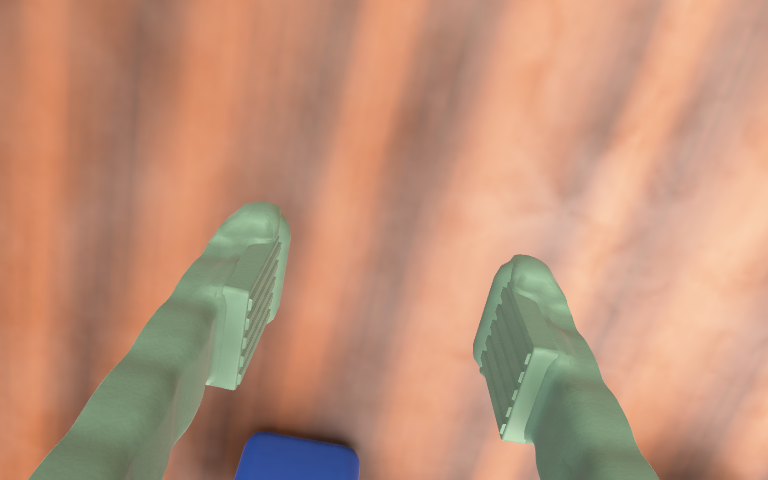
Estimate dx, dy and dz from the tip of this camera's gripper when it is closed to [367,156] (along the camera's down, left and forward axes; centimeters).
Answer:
(-4.2, 0.6, 6.3)

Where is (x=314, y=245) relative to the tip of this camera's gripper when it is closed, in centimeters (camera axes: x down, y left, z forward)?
(-1.1, 2.7, 7.7)

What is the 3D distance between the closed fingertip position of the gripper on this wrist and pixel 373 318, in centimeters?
9.2

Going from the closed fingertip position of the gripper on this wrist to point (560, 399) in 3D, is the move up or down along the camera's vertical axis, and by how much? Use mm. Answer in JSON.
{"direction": "down", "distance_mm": 19}

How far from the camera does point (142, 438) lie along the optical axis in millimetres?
99

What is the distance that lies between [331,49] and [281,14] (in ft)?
0.064

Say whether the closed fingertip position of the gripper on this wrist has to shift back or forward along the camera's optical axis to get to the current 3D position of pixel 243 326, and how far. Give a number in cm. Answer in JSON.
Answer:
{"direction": "back", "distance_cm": 3.8}

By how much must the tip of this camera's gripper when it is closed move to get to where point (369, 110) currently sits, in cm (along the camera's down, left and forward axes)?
(-5.8, 0.5, 5.6)

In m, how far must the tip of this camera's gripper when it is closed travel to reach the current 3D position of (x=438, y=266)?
0.082

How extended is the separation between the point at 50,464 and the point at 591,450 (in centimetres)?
8.6

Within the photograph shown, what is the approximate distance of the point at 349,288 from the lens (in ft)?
0.855

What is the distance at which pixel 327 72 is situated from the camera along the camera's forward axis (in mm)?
227

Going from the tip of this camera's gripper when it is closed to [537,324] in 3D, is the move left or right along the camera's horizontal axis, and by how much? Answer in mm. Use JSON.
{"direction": "right", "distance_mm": 34}

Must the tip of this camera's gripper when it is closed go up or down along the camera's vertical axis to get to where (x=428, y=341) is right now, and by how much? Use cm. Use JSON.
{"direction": "down", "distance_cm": 2.8}

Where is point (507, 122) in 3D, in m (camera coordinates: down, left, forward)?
(-0.041, -0.043, 0.233)

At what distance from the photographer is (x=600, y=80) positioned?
226 millimetres

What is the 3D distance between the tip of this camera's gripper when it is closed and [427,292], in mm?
86

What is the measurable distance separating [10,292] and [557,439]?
22.7cm

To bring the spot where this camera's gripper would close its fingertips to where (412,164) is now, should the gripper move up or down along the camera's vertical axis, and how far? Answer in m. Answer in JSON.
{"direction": "up", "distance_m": 0.040}

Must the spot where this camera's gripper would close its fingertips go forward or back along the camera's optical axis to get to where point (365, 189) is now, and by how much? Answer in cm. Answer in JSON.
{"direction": "forward", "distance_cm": 6.8}
